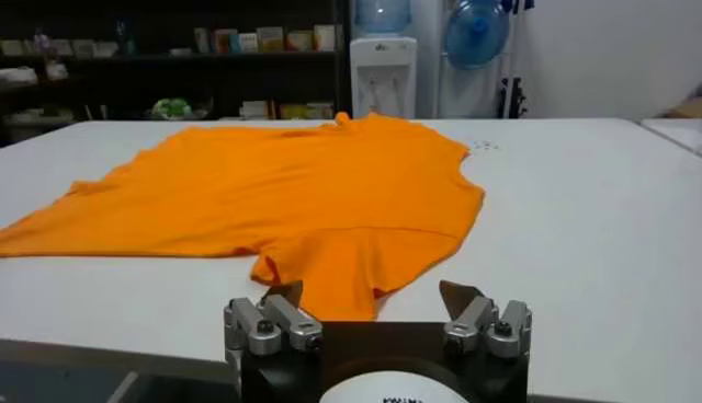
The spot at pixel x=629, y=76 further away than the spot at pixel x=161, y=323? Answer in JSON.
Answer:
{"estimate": true}
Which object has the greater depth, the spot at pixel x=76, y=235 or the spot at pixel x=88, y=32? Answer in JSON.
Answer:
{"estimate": "spot at pixel x=88, y=32"}
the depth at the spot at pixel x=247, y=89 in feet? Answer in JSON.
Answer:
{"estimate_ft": 6.9}
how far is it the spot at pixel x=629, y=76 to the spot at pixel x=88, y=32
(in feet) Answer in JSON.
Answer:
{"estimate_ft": 9.9}
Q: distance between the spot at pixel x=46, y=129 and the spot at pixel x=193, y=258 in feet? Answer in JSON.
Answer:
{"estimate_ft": 8.6}
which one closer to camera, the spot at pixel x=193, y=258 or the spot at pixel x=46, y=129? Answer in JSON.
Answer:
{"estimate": "spot at pixel x=193, y=258"}
